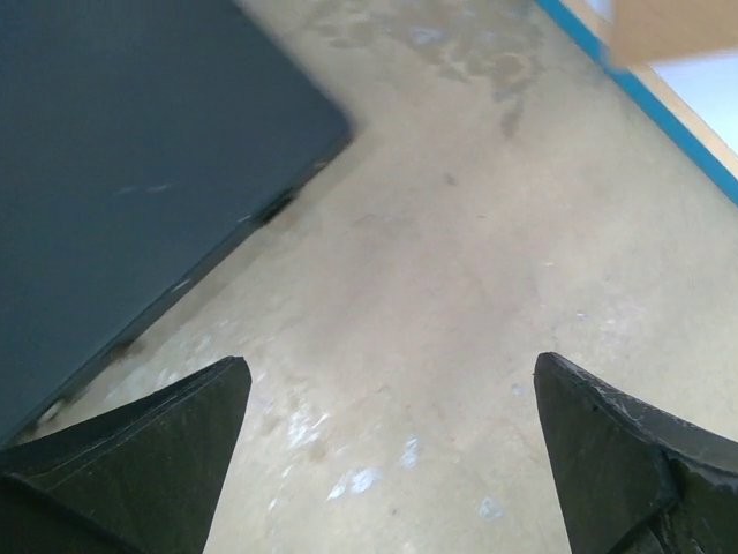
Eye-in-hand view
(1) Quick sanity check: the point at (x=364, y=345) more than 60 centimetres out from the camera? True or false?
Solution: False
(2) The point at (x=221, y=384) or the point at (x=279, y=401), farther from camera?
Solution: point at (x=279, y=401)
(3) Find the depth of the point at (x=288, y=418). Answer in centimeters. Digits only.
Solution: 33.6
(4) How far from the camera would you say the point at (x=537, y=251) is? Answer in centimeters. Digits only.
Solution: 35.0
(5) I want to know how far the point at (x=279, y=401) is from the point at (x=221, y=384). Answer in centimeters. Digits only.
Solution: 21.6
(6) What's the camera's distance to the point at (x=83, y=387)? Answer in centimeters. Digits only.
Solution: 33.1
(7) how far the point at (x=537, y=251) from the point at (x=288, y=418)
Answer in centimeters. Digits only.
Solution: 20.9
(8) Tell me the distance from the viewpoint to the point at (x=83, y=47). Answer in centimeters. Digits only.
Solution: 30.5
